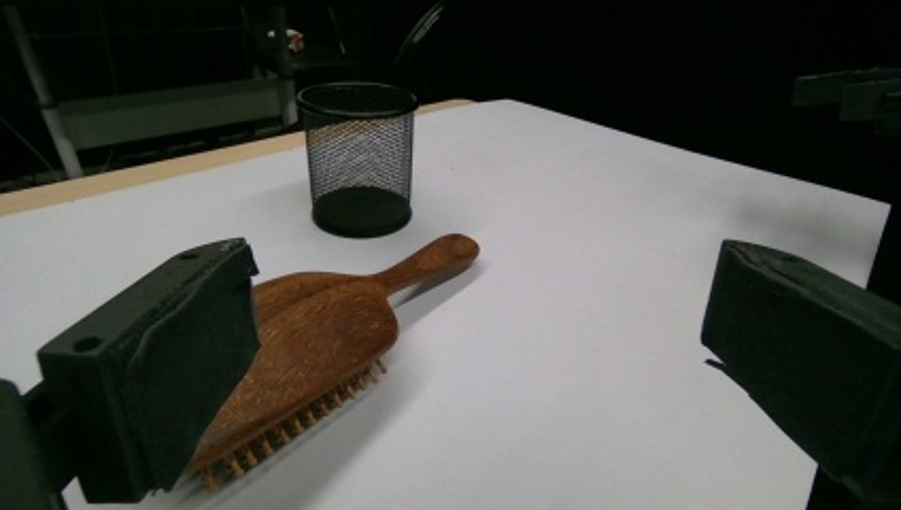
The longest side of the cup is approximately 127 mm.
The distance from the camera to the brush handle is 310 mm.
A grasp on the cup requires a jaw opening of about 76 mm.
